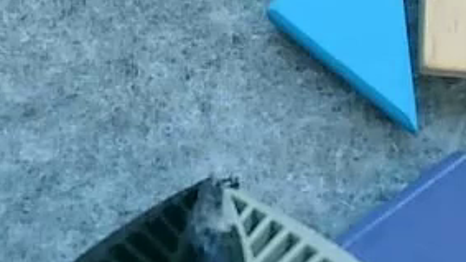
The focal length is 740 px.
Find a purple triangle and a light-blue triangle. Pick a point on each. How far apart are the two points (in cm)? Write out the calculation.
Purple triangle: pixel (448, 243), depth ≈ 12.0 cm
Light-blue triangle: pixel (340, 7), depth ≈ 12.7 cm
Offset in the image plane ≈ 4.2 cm
Depth offset = 12.7 − 12.0 = 0.7 cm
Total distance = √(offset in the image plane² + depth offset²) = √(4.2² + 0.7²) = 4.3 cm
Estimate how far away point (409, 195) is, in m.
0.123
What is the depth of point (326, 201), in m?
0.133
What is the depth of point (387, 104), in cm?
12.5
